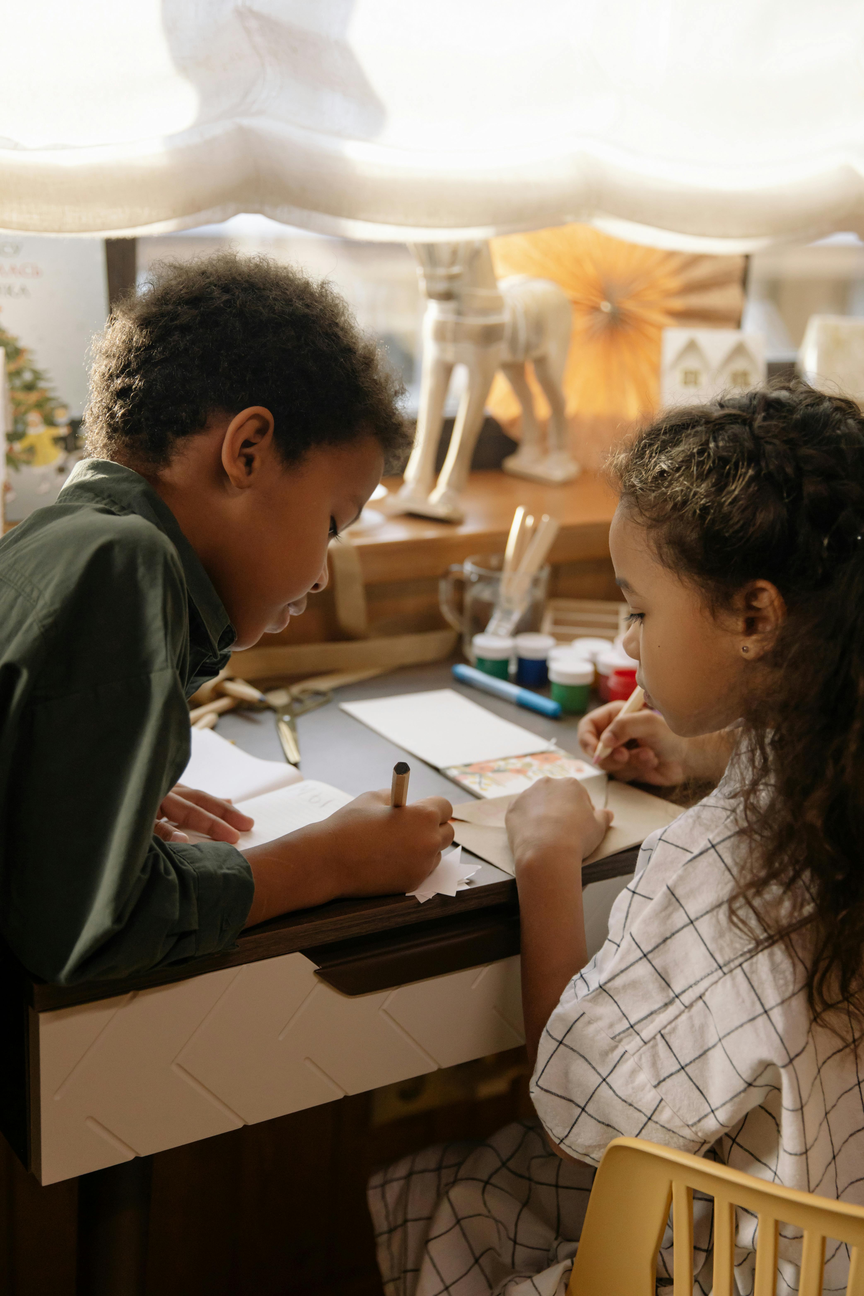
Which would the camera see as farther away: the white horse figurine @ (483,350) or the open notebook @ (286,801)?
white horse figurine

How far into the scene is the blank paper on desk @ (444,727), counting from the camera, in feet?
5

